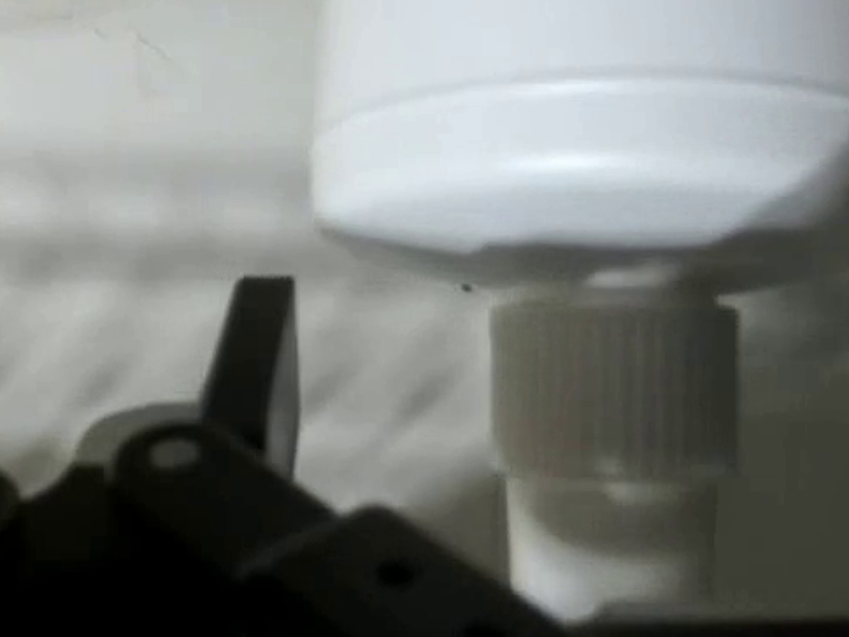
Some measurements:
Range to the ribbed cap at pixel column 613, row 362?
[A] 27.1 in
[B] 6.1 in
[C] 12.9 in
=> [B] 6.1 in
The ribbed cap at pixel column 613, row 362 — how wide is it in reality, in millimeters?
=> 30 mm
